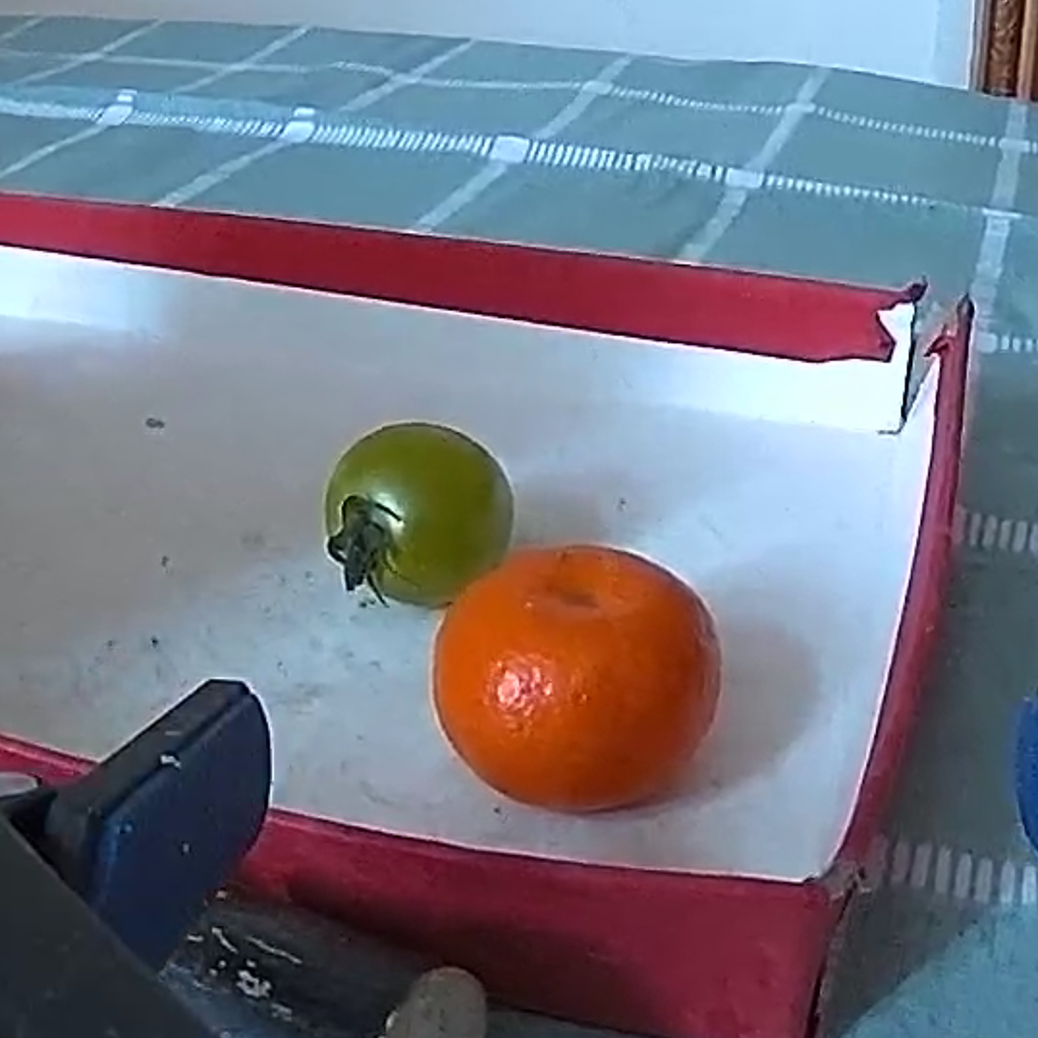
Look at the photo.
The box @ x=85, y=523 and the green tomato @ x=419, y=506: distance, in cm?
8.2
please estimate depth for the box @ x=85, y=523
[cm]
28.1
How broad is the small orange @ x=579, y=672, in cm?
4.3
